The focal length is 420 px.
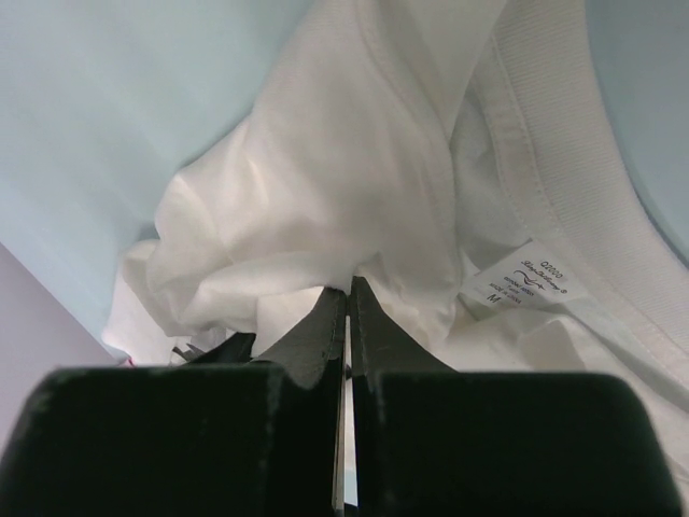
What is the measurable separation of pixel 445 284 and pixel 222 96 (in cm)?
14.9

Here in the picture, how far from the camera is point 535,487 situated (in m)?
0.030

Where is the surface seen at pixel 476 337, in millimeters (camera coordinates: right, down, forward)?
(52, 27, 164)

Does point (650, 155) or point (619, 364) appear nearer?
point (650, 155)

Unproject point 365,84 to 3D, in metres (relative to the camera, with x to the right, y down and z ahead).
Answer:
(0.005, -0.062, 0.129)

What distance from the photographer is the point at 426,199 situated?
14.6cm

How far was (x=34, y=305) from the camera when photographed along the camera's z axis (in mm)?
777

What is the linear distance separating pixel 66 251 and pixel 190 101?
438 millimetres

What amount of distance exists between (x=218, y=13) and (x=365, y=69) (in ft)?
0.324

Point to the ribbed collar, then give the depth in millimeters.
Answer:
[550,162], 112 millimeters

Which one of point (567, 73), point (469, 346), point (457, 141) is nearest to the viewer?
point (567, 73)

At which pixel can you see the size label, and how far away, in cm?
[528, 282], 14.2 cm

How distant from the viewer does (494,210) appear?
0.130m

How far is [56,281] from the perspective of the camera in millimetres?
666

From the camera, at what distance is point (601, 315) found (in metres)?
0.135

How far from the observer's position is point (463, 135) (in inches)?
4.91

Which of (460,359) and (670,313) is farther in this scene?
(460,359)

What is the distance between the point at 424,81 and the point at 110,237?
0.387 meters

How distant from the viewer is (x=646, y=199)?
0.349ft
